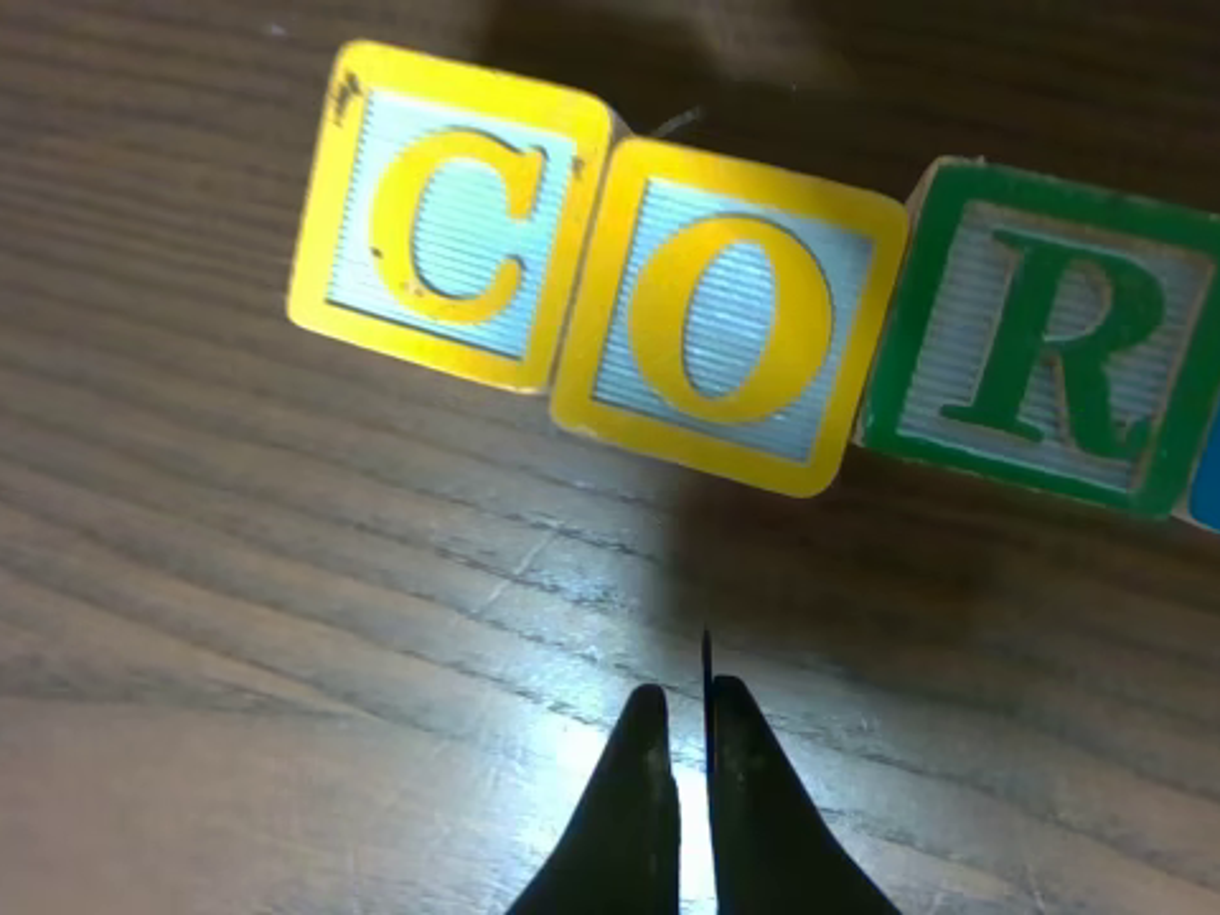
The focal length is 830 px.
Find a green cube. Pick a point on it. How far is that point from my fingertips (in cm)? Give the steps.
Where the fingertips would meet: at (668, 756), depth ≈ 9.5 cm
Green cube: at (1076, 283), depth ≈ 7.4 cm
Ahead = object depth - fingertip depth = 7.4 - 9.5 = -2.1 cm
Right of the fingertips ≈ 3.7 cm
Down from the fingertips ≈ -5.0 cm
Straight-line distance = √(ahead² + right² + down²) = √((-2.1)² + 3.7² + (-5.0)²) = 6.6 cm
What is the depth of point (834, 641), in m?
0.112
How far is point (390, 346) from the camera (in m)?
0.086
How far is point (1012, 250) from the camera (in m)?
0.074
